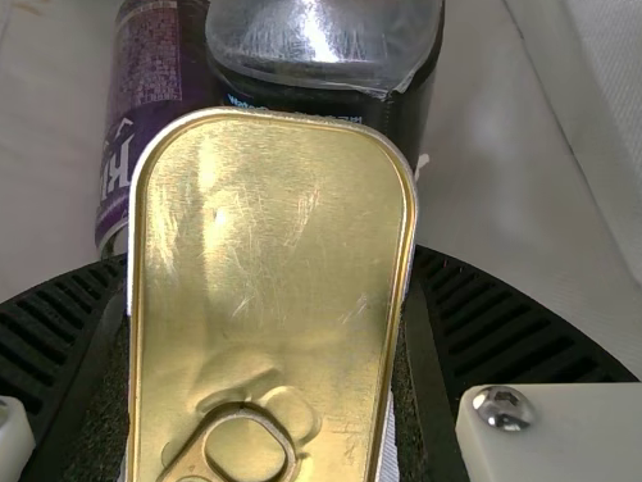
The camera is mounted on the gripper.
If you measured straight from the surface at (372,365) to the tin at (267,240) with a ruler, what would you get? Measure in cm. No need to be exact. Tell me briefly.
About 3 cm.
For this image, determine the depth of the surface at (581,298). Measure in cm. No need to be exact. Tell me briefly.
I'd estimate 22 cm.
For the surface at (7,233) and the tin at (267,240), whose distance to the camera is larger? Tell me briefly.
the surface at (7,233)
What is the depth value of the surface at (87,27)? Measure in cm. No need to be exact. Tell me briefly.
It's about 30 cm away.
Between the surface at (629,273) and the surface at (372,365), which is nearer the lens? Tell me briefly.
The surface at (372,365) is closer to the camera.
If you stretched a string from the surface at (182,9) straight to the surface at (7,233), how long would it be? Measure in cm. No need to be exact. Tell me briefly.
I get 14 cm.
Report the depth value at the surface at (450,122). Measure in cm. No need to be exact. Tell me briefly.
Estimated at 26 cm.
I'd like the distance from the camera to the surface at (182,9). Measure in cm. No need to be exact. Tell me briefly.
Somewhere near 23 cm.
